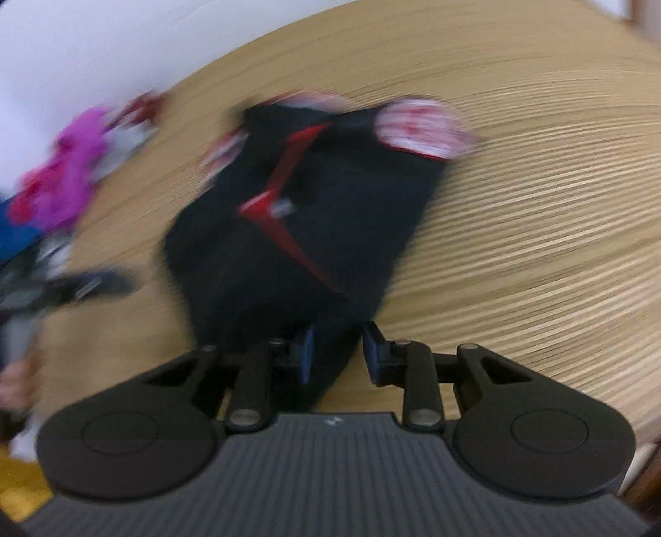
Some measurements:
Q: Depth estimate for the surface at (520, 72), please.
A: 25.1 centimetres.
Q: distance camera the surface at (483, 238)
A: 17.7 centimetres.
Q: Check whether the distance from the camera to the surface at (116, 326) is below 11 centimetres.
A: No.
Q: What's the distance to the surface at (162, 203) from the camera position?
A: 36.4 centimetres.
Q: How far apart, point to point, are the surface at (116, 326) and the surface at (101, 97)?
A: 82.3 centimetres.
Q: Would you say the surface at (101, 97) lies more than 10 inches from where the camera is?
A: Yes.
